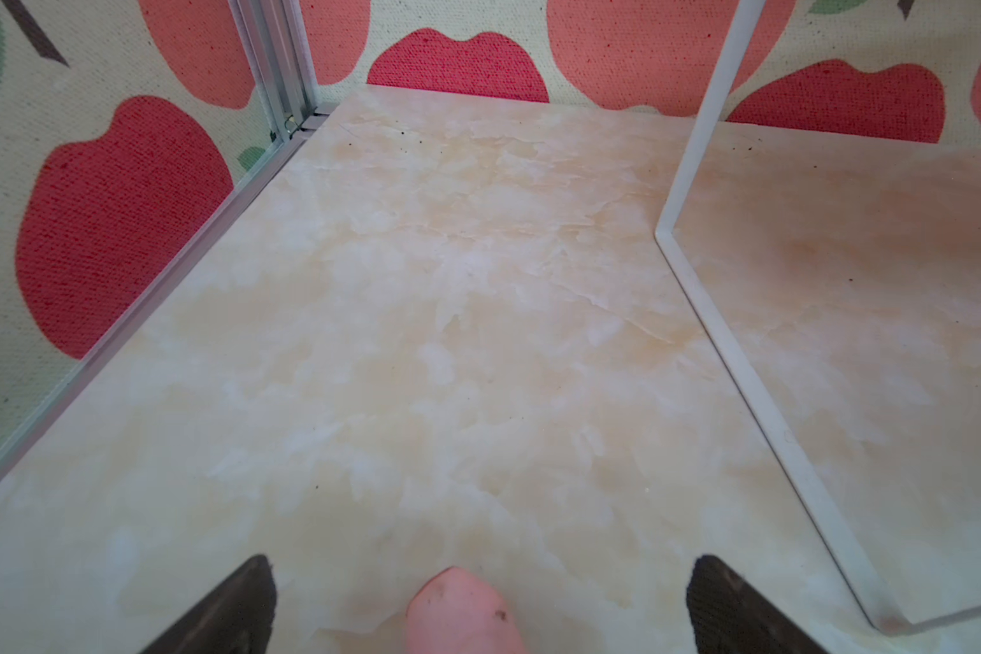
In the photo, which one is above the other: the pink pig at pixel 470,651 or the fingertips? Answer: the fingertips
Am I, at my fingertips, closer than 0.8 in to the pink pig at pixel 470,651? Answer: no
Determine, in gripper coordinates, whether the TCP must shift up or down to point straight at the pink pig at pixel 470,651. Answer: down
